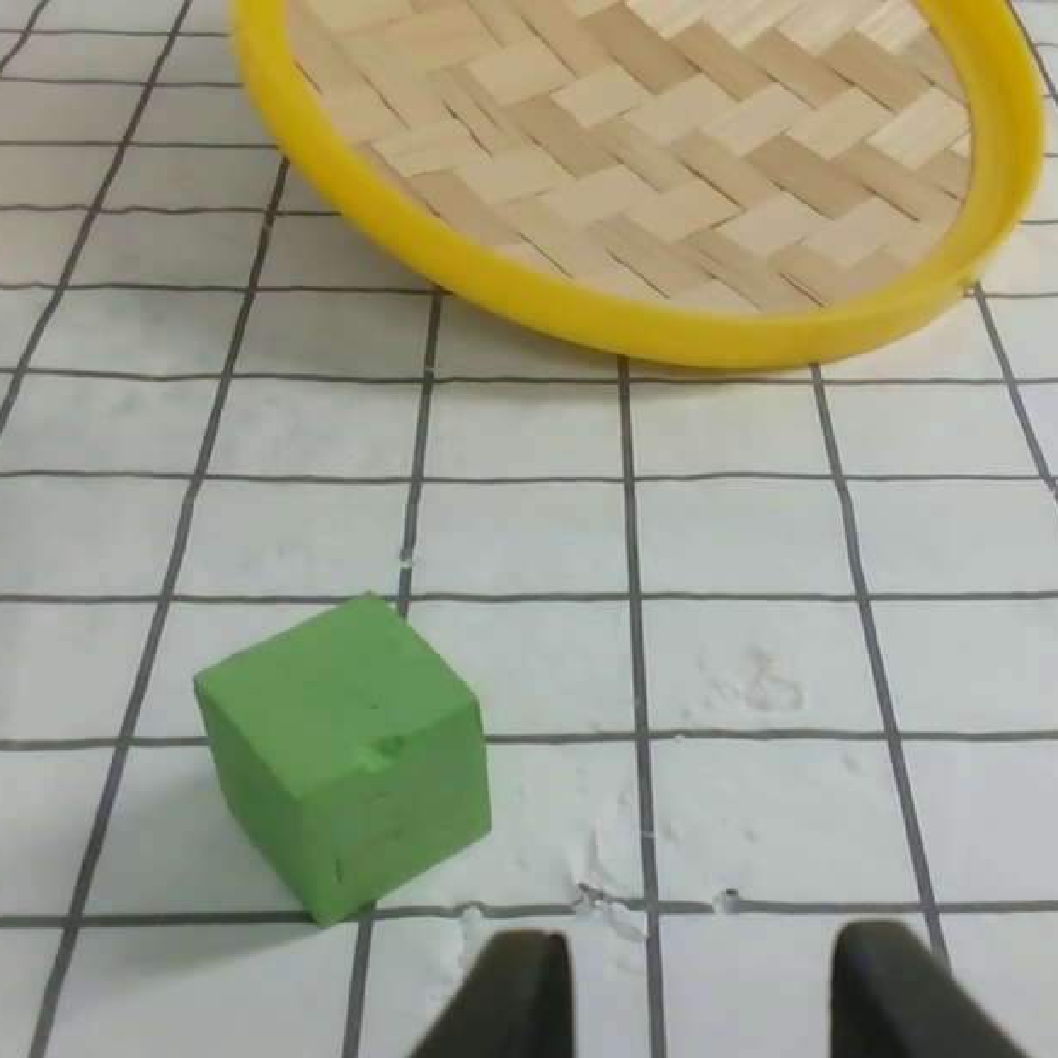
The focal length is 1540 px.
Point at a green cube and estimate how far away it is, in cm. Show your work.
Position in the image: (341, 713)
Endpoints: (285, 633), (420, 873)
Size in the image = √((420 - 285)² + (873 - 633)²) = 275 px
Real size ≈ 4.7 cm
Distance from the camera = focal length × real size / size in the image = 1540 × 4.7 / 275 = 26.3 cm
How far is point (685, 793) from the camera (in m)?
0.283
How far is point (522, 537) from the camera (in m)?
0.336
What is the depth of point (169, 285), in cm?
40.7
